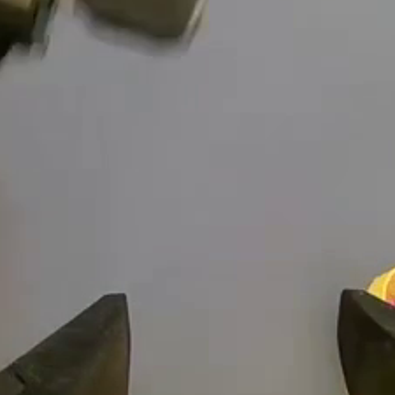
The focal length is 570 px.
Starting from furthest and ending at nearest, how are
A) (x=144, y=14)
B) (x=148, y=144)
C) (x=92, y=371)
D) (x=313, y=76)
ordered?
1. (x=313, y=76)
2. (x=148, y=144)
3. (x=144, y=14)
4. (x=92, y=371)

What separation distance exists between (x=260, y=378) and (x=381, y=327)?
0.258 metres

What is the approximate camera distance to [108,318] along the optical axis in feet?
0.292

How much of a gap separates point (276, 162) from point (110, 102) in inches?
4.61

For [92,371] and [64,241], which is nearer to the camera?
[92,371]

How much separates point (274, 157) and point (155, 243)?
10.1 cm

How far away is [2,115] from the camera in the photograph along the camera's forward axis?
36.2cm

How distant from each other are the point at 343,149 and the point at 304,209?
2.12 inches

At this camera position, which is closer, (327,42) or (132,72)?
(132,72)

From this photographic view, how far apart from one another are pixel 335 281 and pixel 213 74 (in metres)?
0.162

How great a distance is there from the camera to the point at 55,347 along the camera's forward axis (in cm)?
7.8

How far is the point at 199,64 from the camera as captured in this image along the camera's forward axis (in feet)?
1.307

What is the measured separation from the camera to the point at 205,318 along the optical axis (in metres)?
0.338

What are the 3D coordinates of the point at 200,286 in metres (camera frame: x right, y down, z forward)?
(0.002, 0.055, 0.344)

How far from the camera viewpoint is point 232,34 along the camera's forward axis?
1.350 feet

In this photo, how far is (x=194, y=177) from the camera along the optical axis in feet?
1.208

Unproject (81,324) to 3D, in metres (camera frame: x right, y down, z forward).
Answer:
(-0.018, 0.020, 0.087)

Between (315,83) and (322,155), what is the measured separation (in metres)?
0.055

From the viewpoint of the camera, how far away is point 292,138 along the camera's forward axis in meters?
0.390

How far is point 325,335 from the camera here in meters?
0.347

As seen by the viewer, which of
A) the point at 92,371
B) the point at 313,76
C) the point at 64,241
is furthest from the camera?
the point at 313,76

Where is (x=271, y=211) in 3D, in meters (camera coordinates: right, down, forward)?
(0.047, 0.009, 0.369)

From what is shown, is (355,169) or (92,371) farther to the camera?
(355,169)
